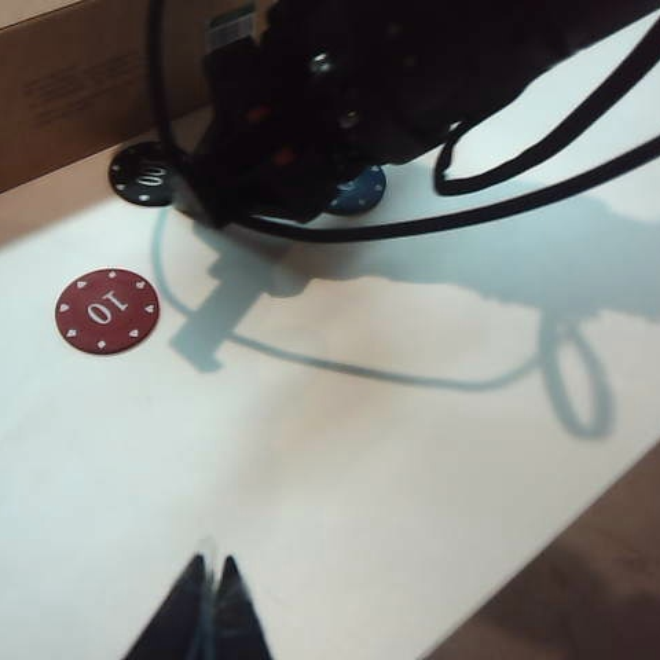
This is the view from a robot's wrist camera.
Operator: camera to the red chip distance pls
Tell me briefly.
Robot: Around 23.8 cm.
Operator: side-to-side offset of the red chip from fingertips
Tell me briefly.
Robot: 5.6 cm left, approximately.
